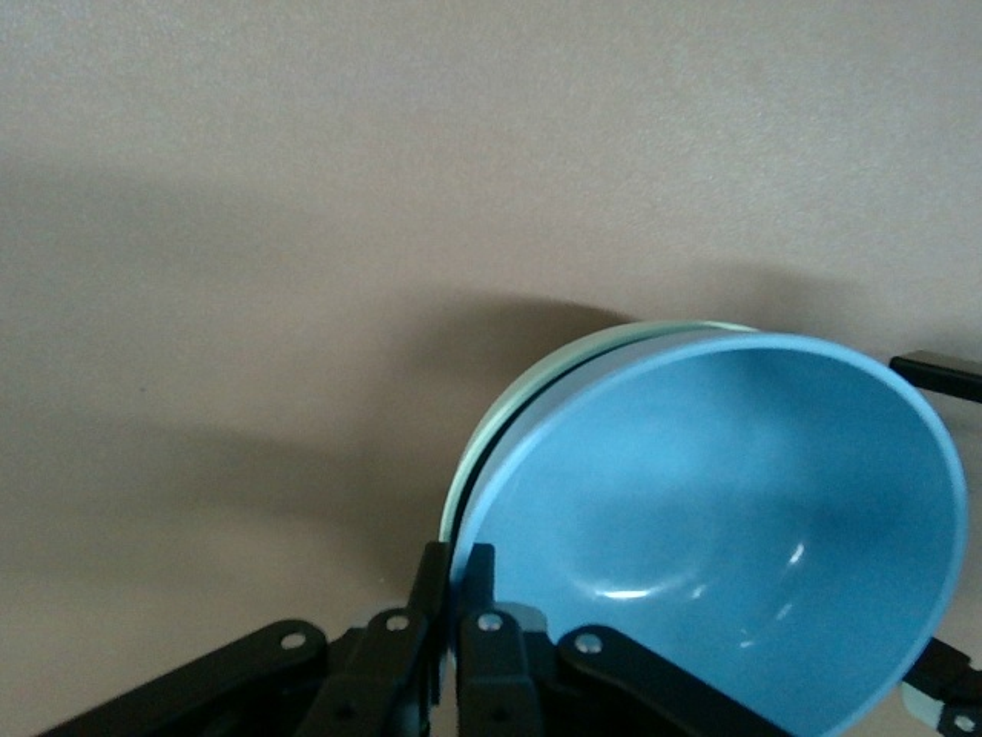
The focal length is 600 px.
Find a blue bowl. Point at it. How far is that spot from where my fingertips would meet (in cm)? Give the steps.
Where the fingertips would meet: at (458, 600), depth ≈ 16.4 cm
Blue bowl: at (741, 499), depth ≈ 17.6 cm
Ahead = object depth - fingertip depth = 17.6 - 16.4 = 1.2 cm
Right of the fingertips ≈ 8.3 cm
Down from the fingertips ≈ -2.5 cm
Total distance = √(ahead² + right² + down²) = √(1.2² + 8.3² + (-2.5)²) = 8.8 cm
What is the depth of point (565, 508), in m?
0.182
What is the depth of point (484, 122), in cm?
18.3
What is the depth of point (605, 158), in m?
0.190
